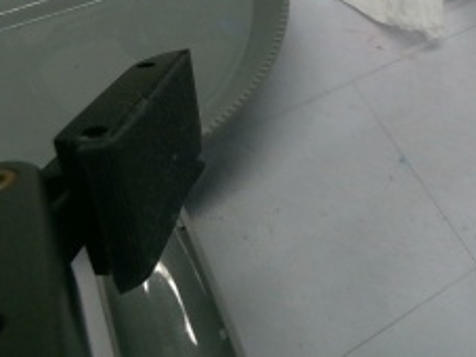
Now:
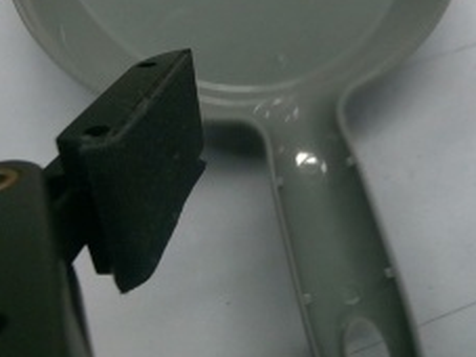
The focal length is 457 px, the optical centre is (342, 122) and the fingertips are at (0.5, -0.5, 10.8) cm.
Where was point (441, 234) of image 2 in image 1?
[306, 286]
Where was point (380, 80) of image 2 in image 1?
[233, 141]
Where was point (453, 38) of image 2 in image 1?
[303, 91]
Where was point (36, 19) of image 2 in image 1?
out of view
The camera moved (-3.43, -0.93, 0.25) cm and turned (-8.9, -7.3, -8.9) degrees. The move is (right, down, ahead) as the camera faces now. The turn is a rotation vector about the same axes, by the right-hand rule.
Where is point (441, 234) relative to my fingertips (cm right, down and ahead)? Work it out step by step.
Match in image 1: (306, 286)
Lens distortion: small
Corrected for the turn = (306, 286) rotated by (8.9, 7.3, 8.9) degrees = (346, 206)
Shift in x = 346 - 441 = -95 px
Pixels from centre = 346 - 342 = 4 px
Depth = (focal length * move right - pixels from centre * move ahead) / shift = (457 * (-3.43) - 4 * 0.25) / (-95) = (-1567.51 - 1) / (-95) = -1568.51 / (-95) = 16.5 cm
Right of the camera = (x - centre x) * depth / focal length = (441 - 342) * 16.5 / 457 = 3.6 cm
Down from the camera = (y - centre y) * depth / focal length = (234 - 122) * 16.5 / 457 = 4.0 cm
From the fingertips = (right, down, depth) - fingertips = (3.6, 4.0, 16.5) - (0.5, -0.5, 10.8) = (3.1, 4.5, 5.7) cm
Is that point where the fingertips would close? no
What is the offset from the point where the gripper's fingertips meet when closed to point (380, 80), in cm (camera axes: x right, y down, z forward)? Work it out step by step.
Match in image 1: (233, 141)
Lens distortion: small
Corrected for the turn = (233, 141) rotated by (8.9, 7.3, 8.9) degrees = (296, 58)
Shift in x = 296 - 380 = -84 px
Pixels from centre = 296 - 342 = -46 px
Depth = (focal length * move right - pixels from centre * move ahead) / shift = (457 * (-3.43) - (-46) * 0.25) / (-84) = (-1567.51 - (-11.5)) / (-84) = -1556.01 / (-84) = 18.5 cm
Right of the camera = (x - centre x) * depth / focal length = (380 - 342) * 18.5 / 457 = 1.5 cm
Down from the camera = (y - centre y) * depth / focal length = (80 - 122) * 18.5 / 457 = -1.7 cm
From the fingertips = (right, down, depth) - fingertips = (1.5, -1.7, 18.5) - (0.5, -0.5, 10.8) = (1.0, -1.2, 7.7) cm
Is that point where the fingertips would close? no
